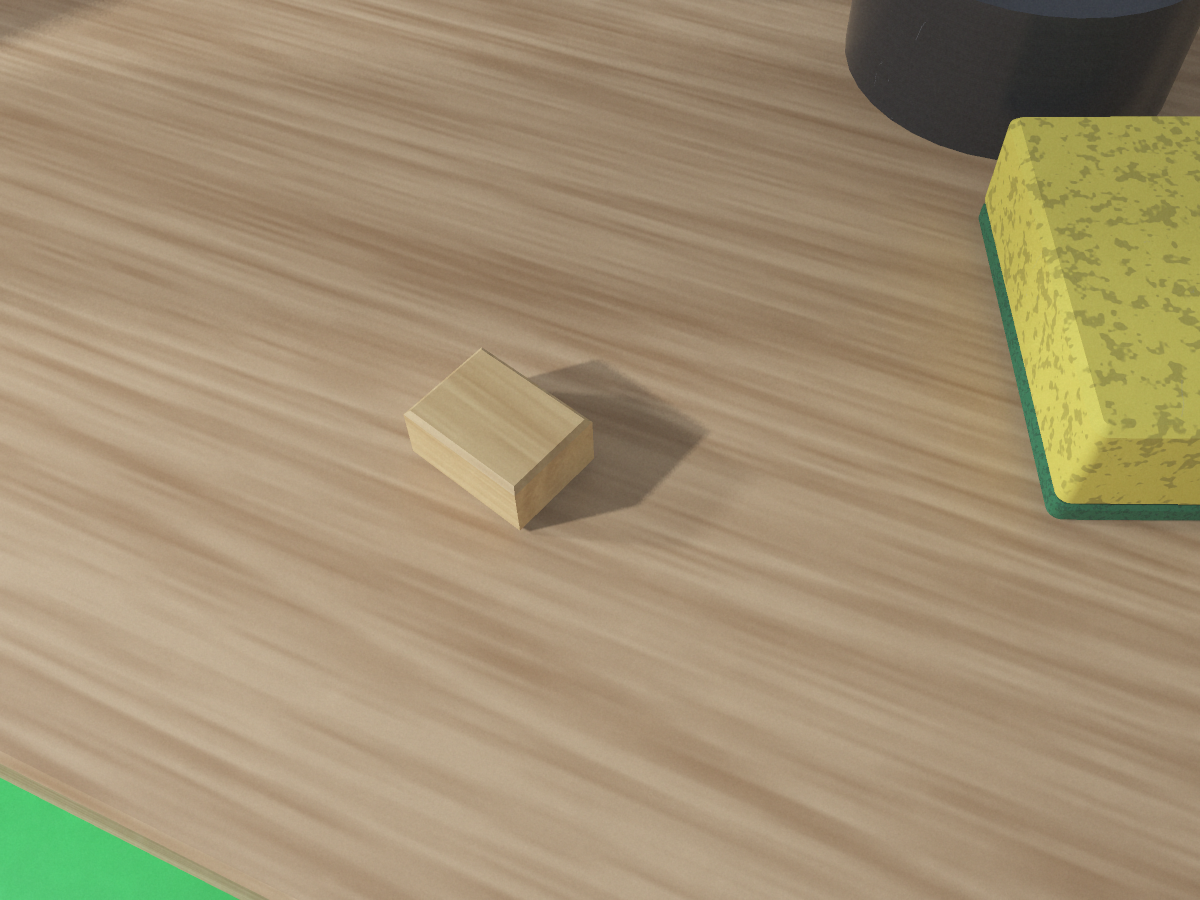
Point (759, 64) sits 36.7 centimetres from the camera.
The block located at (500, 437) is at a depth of 26.5 centimetres.
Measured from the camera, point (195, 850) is 23.0 centimetres away.
